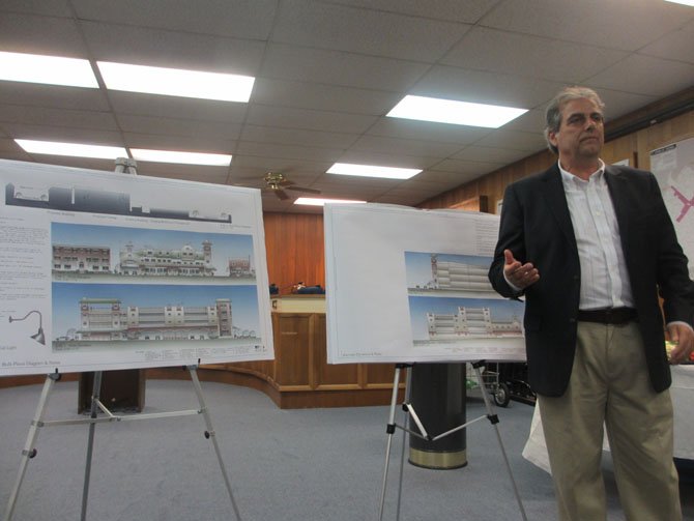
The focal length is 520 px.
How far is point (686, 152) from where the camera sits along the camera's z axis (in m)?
3.99

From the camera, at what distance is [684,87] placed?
401 centimetres

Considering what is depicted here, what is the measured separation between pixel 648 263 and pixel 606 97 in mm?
3405

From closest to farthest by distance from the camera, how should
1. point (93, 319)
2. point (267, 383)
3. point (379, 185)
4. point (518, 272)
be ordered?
point (518, 272) < point (93, 319) < point (267, 383) < point (379, 185)

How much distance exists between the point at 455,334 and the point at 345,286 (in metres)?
0.48

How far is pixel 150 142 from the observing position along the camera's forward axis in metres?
5.41

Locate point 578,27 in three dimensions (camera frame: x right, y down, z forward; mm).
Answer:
(1404, -1413, 3125)

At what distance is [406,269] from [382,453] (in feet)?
6.01

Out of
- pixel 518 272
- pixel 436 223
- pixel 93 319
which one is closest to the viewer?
pixel 518 272

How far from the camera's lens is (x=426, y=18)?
10.0 ft

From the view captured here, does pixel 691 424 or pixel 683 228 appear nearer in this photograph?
pixel 691 424

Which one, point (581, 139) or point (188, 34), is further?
point (188, 34)

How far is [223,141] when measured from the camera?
17.6 ft

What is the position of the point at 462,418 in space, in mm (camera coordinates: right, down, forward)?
(704, 966, 3141)

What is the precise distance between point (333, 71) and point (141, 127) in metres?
2.24

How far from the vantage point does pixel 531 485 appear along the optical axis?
2.73 metres

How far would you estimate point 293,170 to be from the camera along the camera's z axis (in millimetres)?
6531

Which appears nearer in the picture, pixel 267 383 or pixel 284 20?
pixel 284 20

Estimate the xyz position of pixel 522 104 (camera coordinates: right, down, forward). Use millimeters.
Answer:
(1480, -1319, 4344)

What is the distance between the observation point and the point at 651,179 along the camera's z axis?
1507mm

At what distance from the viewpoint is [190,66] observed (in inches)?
145

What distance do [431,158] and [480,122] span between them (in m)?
1.22

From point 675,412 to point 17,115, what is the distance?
539cm
